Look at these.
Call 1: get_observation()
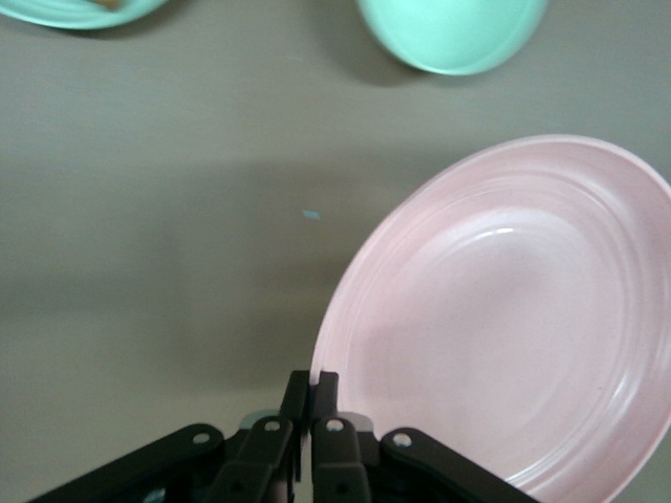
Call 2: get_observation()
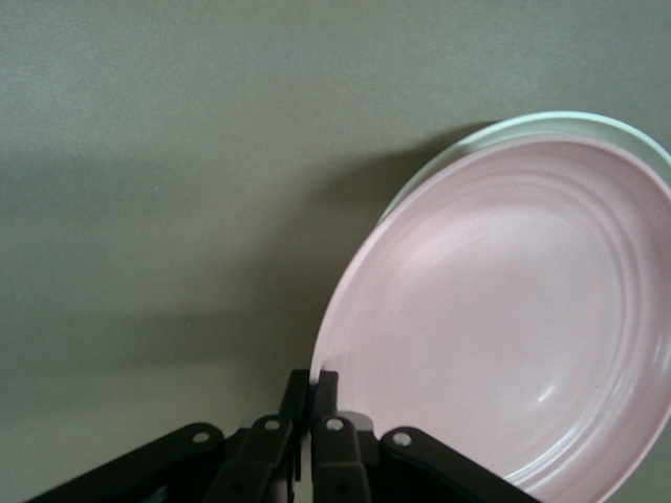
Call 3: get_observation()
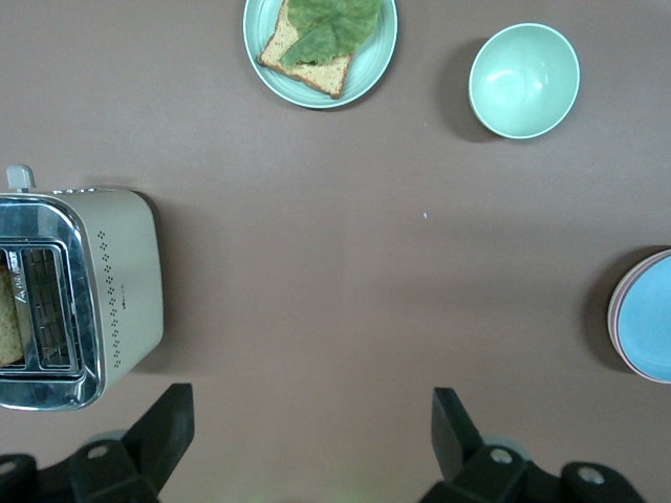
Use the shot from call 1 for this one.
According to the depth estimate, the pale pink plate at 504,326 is 7.8 inches from the camera.
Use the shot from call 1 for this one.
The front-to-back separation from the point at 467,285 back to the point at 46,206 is 4.9 inches.
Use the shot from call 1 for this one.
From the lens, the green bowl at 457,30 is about 12.7 inches away.
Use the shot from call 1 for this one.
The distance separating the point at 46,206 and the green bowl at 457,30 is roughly 13.8 inches.
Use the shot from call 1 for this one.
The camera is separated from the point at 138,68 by 11.8 inches.
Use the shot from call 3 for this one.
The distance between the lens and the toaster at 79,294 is 17.5 inches.
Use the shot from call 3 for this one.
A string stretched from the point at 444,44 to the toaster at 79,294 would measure 21.5 inches.
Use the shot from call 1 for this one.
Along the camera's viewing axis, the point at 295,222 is 13.8 inches out.
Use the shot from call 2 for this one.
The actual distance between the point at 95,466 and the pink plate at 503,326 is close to 9.8 inches.
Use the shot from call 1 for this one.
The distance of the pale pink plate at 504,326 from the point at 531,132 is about 9.5 inches.
